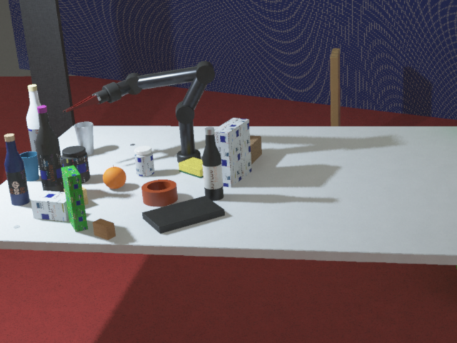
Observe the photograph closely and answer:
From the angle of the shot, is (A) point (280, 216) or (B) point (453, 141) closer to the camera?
(A) point (280, 216)

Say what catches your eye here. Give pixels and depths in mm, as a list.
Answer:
- bottle (16, 174): 2376 mm
- sponge (192, 167): 2557 mm

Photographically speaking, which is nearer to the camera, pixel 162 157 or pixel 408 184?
pixel 408 184

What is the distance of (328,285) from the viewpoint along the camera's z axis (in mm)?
3262

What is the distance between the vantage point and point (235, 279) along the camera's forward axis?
3.359 metres

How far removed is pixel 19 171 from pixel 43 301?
107.4 cm

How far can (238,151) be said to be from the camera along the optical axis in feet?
8.082

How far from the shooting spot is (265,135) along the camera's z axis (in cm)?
293.3

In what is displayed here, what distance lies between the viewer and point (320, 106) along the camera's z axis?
19.075 ft

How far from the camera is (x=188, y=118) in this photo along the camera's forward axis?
2613mm

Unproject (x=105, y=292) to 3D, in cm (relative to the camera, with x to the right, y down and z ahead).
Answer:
(-54.8, 53.8, 332.1)

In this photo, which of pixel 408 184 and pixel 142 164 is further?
pixel 142 164

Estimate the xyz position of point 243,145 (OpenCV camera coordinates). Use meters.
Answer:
(0.049, -0.087, 2.491)

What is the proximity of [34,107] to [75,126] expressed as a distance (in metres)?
0.202

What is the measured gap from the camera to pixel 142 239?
2.126m

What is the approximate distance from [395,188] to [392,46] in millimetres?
3245

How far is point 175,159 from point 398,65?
3.124 metres

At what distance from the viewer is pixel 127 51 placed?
22.427 ft
